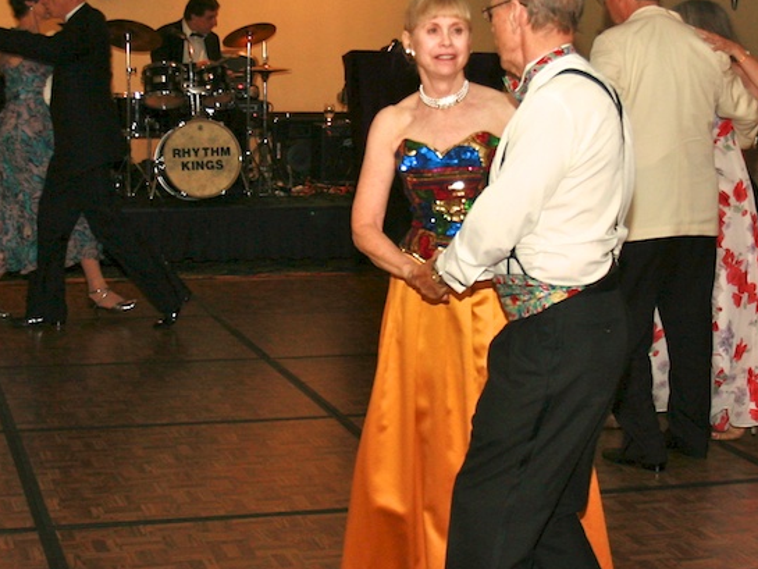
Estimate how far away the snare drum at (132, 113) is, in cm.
961.3
